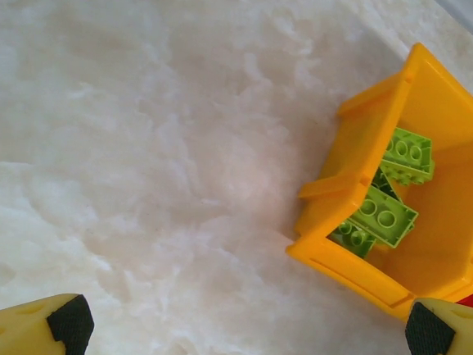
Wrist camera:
### How far is the orange bin at [439, 261] in front of your fingers, counting only the direction they point? Give it in cm.
13.7 cm.

### Right or left: which way to slide the gripper toward the lime green lego at [407, 163]?
Right.

### How far must you still advance to be level with the lime green lego at [407, 163]? Give it in cm.
19.1 cm.

### gripper has to go left to reach the orange bin at [439, 261]? (Y/N)
N.

